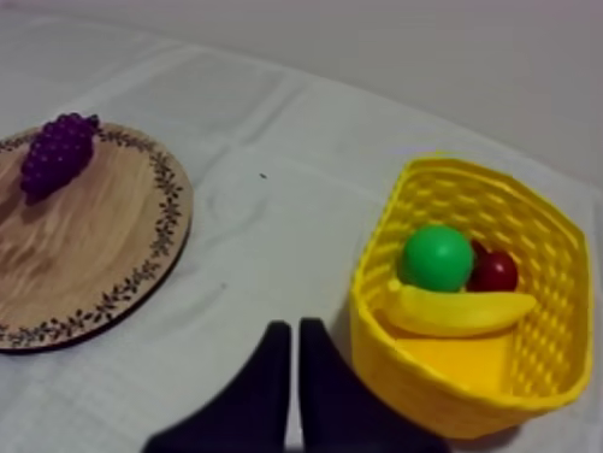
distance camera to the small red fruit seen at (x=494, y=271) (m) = 0.407
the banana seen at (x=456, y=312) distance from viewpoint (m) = 0.377
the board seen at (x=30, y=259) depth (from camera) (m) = 0.384
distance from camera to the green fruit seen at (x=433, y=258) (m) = 0.393
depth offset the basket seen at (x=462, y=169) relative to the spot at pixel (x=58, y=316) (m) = 0.056
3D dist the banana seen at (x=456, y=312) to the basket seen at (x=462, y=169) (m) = 0.128
